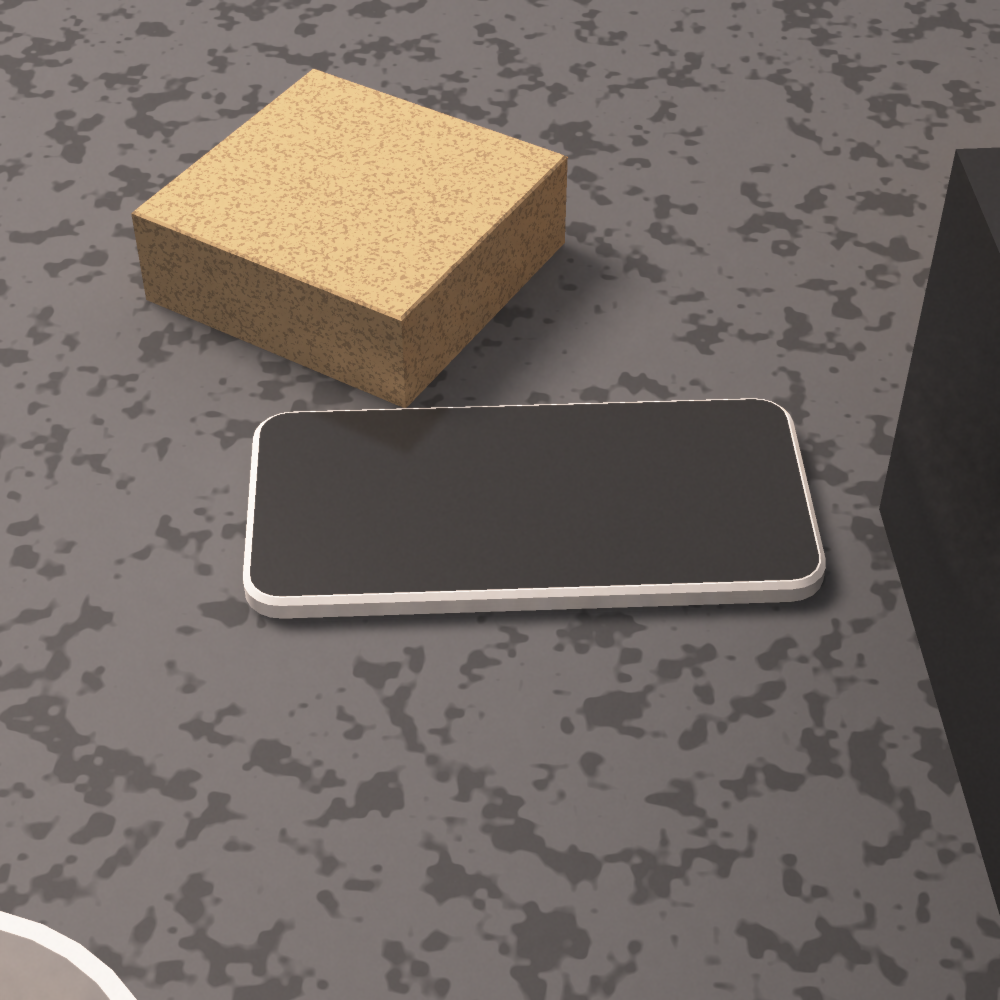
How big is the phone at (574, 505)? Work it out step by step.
Real span ≈ 15.5 cm
Edge pixels: (247, 516), (810, 498)
Span in the image = √((810 - 247)² + (516 - 498)²) = 563 px
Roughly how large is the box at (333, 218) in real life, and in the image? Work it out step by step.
Real span ≈ 10.8 cm
Edge pixels: (196, 161), (514, 294)
Span in the image = √((514 - 196)² + (294 - 161)²) = 345 px
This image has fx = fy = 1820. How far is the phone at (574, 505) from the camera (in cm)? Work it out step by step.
Depth = focal length · real span / span in the image = 1820 · 15.5 / 563 = 50.1 cm
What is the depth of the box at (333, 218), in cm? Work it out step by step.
Depth = focal length · real span / span in the image = 1820 · 10.8 / 345 = 57.0 cm
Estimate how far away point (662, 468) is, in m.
0.510
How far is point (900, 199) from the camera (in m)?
0.614
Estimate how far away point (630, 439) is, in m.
0.518
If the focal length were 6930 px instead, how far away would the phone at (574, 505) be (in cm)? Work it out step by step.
Depth = focal length · real span / span in the image = 6930 · 15.5 / 563 = 190.8 cm
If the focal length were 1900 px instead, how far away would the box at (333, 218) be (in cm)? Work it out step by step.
Depth = focal length · real span / span in the image = 1900 · 10.8 / 345 = 59.5 cm
